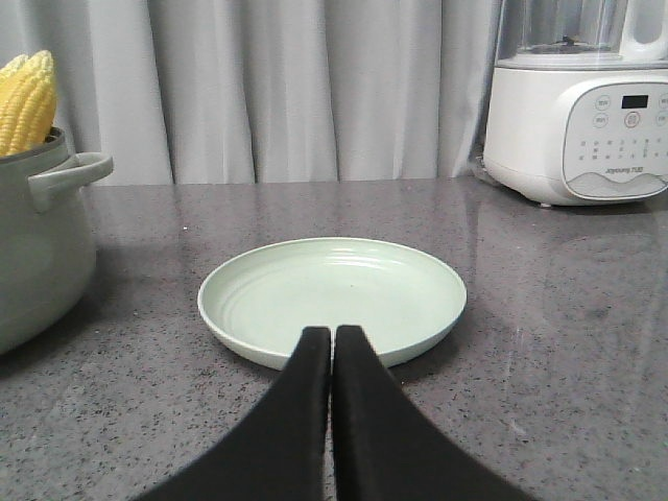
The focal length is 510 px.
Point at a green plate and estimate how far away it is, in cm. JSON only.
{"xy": [314, 287], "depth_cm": 42.9}
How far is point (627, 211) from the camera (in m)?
0.63
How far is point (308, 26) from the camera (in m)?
0.71
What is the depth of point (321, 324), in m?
0.38
